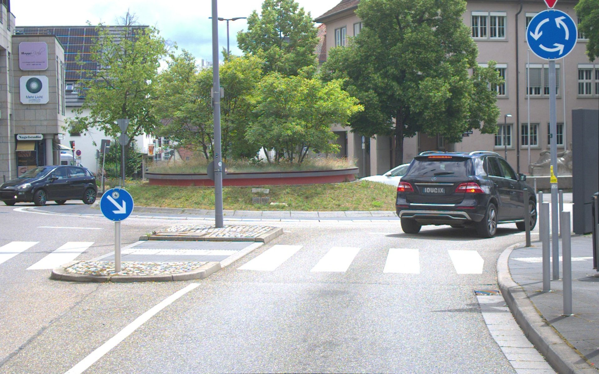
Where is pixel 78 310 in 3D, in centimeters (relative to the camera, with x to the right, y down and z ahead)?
(-222, 128, 1084)

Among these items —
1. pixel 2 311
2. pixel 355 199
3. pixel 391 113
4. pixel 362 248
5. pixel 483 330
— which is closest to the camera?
pixel 483 330

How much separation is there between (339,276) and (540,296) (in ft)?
11.8

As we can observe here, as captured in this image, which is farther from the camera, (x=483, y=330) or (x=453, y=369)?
(x=483, y=330)

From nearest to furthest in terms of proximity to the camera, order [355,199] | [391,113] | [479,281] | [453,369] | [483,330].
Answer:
[453,369] < [483,330] < [479,281] < [355,199] < [391,113]

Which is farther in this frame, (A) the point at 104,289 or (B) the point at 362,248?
(B) the point at 362,248

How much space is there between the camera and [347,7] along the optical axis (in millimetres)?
77588

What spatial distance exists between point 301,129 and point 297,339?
22.8 m

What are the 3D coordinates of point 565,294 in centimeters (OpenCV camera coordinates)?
(278, 115, 1109)

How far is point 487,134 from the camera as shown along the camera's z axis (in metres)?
67.2

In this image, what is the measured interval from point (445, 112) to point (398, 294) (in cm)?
4228

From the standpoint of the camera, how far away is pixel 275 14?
7927 cm

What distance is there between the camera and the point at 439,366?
818cm

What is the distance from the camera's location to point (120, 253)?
17.0m

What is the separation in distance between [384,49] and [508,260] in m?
40.5

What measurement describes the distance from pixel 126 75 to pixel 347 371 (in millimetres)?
52214

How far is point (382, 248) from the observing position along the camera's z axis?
19.1 m

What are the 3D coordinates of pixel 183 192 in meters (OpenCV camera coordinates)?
(-3.40, 0.28, 31.77)

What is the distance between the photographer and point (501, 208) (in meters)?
22.0

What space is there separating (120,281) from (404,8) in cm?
4715

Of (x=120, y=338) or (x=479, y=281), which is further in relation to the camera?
(x=479, y=281)

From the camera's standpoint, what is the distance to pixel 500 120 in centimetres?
5834

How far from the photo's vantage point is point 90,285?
41.6 feet
